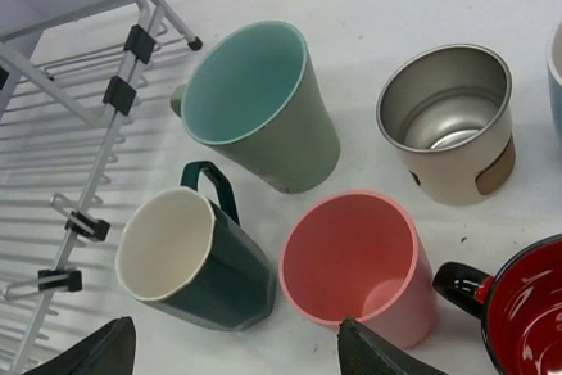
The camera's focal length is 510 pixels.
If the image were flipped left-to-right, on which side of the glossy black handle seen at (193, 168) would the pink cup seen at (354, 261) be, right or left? left
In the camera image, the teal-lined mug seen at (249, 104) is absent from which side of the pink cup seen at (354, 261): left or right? right
